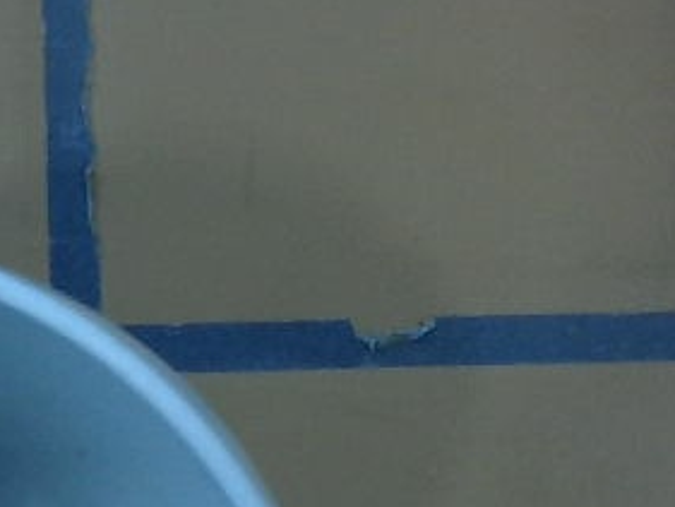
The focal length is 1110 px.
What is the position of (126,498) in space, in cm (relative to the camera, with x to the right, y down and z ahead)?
(-3.8, 4.4, 19.5)

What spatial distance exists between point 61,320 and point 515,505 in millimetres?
103

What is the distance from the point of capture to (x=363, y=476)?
0.722ft

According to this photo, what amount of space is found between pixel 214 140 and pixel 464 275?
0.055 meters

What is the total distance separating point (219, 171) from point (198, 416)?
0.064 m

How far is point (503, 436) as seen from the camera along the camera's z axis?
223 mm

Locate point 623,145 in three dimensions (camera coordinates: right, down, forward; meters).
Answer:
(0.055, -0.021, 0.224)

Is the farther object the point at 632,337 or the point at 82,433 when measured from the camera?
the point at 632,337

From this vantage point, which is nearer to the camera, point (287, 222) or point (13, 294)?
point (13, 294)

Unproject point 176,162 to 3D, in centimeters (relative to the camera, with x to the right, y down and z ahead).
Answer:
(-3.1, -1.8, 21.4)

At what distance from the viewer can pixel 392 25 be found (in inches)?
8.60

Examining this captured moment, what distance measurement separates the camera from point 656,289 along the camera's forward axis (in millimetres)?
226

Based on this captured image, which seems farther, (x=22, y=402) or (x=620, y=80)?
(x=620, y=80)

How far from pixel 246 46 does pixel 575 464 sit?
0.105m

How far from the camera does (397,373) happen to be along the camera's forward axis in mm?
220

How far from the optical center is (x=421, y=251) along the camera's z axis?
22.0 centimetres

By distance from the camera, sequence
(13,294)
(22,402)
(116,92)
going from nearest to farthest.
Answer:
(13,294) < (22,402) < (116,92)

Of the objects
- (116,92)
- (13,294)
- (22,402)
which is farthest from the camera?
(116,92)

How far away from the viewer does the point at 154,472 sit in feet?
0.630

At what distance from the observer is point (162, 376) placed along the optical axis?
0.572ft

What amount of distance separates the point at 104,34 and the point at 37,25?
0.013m

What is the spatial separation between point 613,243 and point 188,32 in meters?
0.092

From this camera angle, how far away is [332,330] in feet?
0.717
